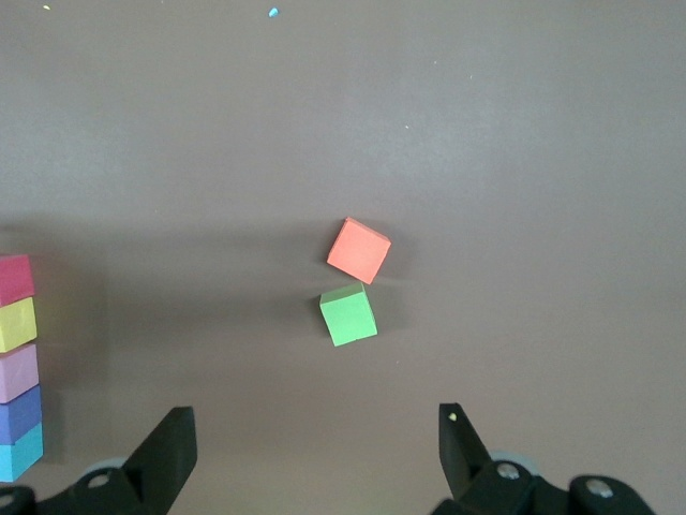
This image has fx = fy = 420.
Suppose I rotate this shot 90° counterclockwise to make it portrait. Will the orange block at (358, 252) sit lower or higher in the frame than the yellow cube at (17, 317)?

Higher

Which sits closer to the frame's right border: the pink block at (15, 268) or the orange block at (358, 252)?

The orange block

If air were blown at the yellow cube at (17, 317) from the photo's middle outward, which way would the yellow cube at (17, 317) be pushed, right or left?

Left

